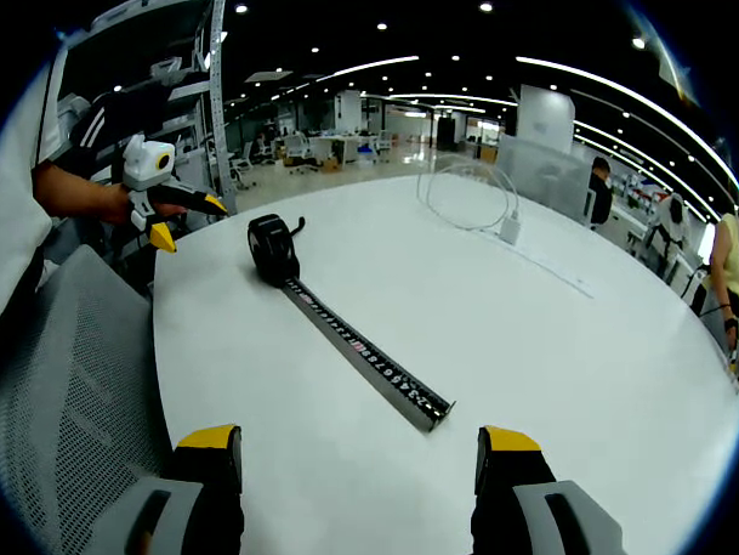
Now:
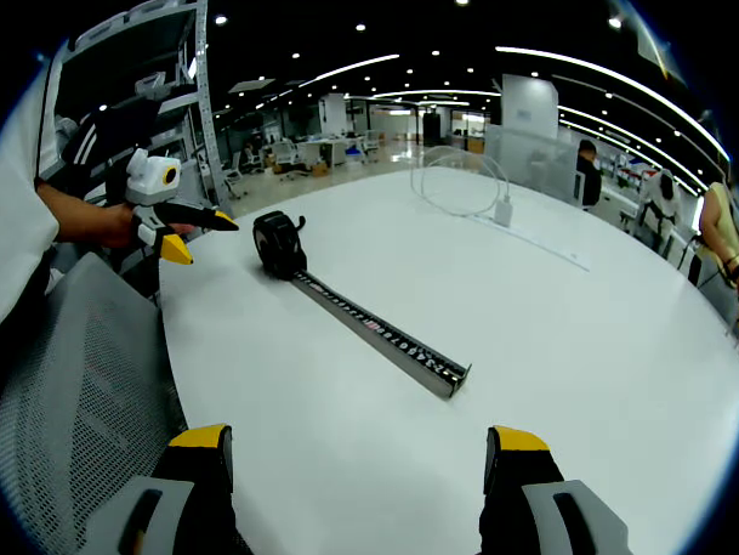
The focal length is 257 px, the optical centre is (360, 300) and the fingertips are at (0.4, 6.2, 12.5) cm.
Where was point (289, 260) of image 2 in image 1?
[281, 267]
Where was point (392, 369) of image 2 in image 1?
[374, 394]
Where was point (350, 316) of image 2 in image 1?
[336, 333]
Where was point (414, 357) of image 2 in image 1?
[397, 386]
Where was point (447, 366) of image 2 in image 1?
[431, 399]
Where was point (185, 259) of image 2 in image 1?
[169, 247]
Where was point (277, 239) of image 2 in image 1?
[269, 245]
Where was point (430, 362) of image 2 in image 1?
[413, 393]
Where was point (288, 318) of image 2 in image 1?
[275, 326]
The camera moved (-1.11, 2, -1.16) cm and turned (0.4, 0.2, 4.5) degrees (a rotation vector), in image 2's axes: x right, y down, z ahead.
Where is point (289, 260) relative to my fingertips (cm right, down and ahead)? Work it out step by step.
In image 1: (281, 267)
Lens distortion: small
Without the rotation = (281, 267) rotated by (-0.4, -0.2, -4.5) degrees = (278, 275)
Disparity in y = 275 - 260 = 15 px
Pixels from centre = 275 - 300 = -25 px
Depth = (focal length * move down - pixels from centre * move ahead) / disparity = (257 * 2 - (-25) * (-1.16)) / 15 = (514 - 29) / 15 = 485 / 15 = 32.3 cm
Right of the camera ≈ -9.3 cm
Down from the camera ≈ -5.3 cm
From the fingertips = (right, down, depth) - fingertips = (-9.3, -5.3, 32.3) - (0.4, 6.2, 12.5) = (-9.7, -11.5, 19.8) cm
Between the fingers? no
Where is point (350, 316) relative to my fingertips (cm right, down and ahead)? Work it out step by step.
In image 1: (336, 333)
Lens distortion: small
Without the rotation = (336, 333) rotated by (-0.4, -0.2, -4.5) degrees = (338, 337)
Disparity in y = 337 - 316 = 21 px
Pixels from centre = 337 - 300 = 37 px
Depth = (focal length * move down - pixels from centre * move ahead) / disparity = (257 * 2 - 37 * (-1.16)) / 21 = (514 - (-42.92)) / 21 = 556.92 / 21 = 26.5 cm
Right of the camera = (x - centre x) * depth / focal length = (350 - 360) * 26.5 / 257 = -1.0 cm
Down from the camera = (y - centre y) * depth / focal length = (316 - 300) * 26.5 / 257 = 1.6 cm
From the fingertips = (right, down, depth) - fingertips = (-1.0, 1.6, 26.5) - (0.4, 6.2, 12.5) = (-1.4, -4.6, 14.0) cm
Between the fingers? no
